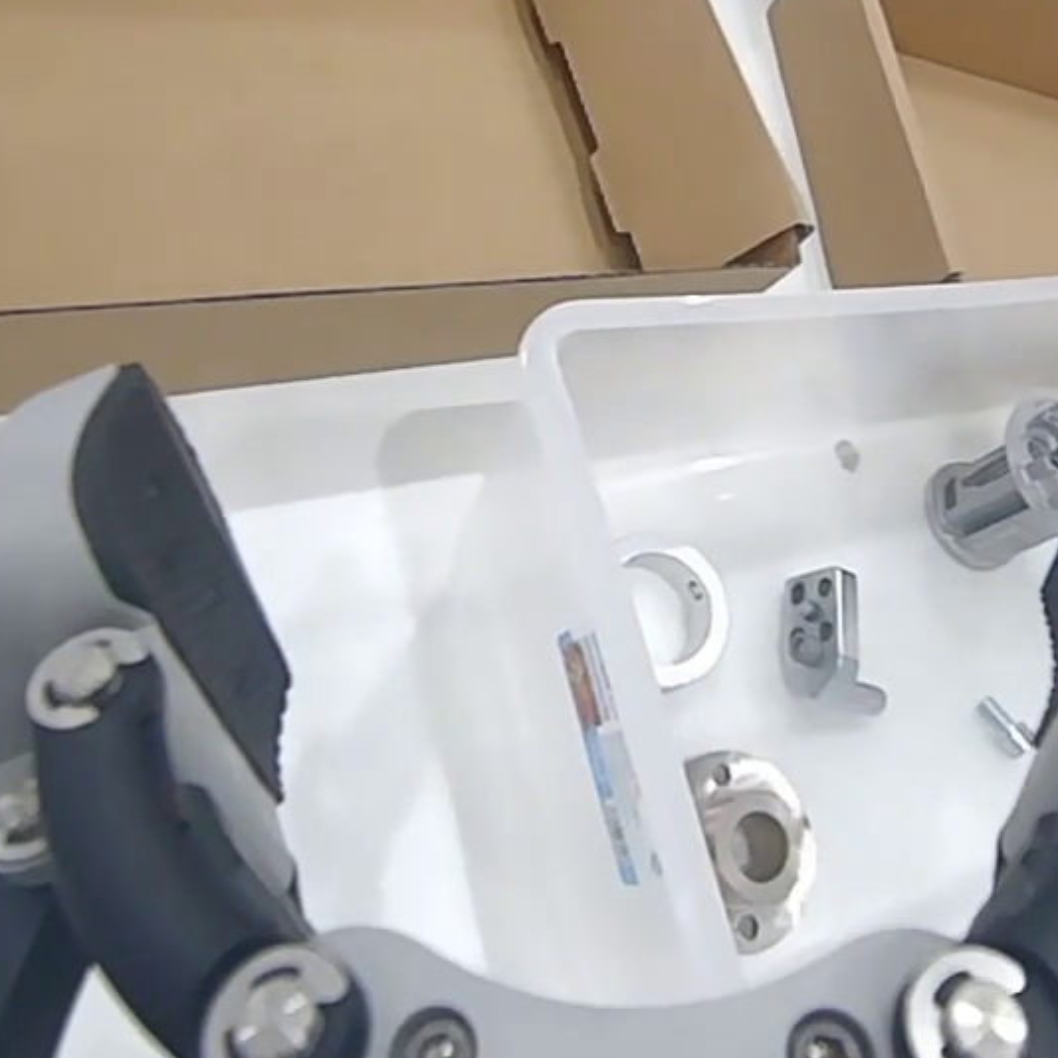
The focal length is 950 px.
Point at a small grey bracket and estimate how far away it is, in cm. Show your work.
Location: (817, 619)
Opposite edges: (806, 574), (840, 706)
Size in the image = √((840 - 806)² + (706 - 574)²) = 136 px
True size ≈ 4.5 cm
Depth = focal length · true size / size in the image = 950 · 4.5 / 136 = 31.4 cm
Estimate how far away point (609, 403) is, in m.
0.285
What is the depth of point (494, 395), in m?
0.332
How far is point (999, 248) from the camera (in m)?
0.474
